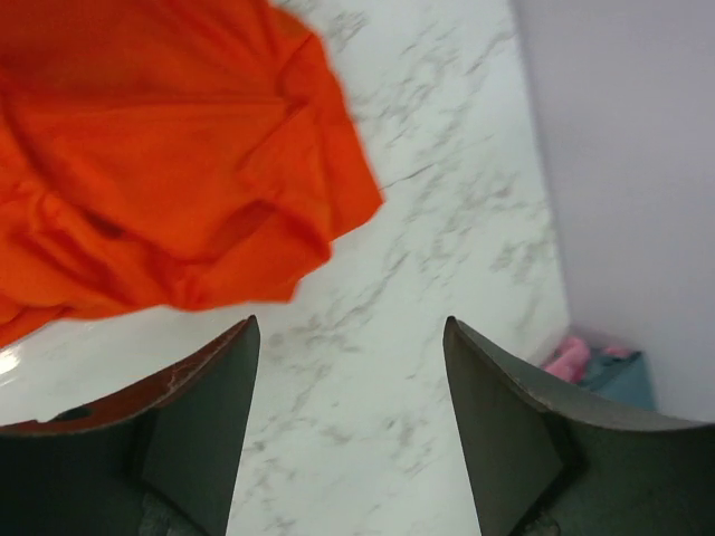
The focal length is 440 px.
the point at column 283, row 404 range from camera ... 398 mm
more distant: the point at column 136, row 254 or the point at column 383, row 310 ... The point at column 383, row 310
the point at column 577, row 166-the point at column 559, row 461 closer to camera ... The point at column 559, row 461
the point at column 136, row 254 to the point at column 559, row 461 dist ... 285 mm
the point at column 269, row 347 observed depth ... 384 mm
